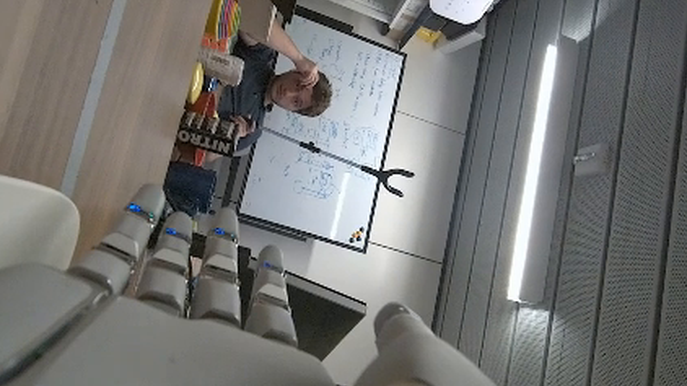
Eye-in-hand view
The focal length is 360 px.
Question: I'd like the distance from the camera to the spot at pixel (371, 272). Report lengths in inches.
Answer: 93.1 inches

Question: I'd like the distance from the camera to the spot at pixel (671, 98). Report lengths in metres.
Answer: 1.619 metres

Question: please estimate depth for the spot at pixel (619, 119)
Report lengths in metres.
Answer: 1.781 metres

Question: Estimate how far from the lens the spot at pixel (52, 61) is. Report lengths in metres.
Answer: 0.172 metres

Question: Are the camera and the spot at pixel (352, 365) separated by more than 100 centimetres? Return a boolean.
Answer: true

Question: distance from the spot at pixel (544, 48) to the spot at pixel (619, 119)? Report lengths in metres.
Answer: 0.751 metres

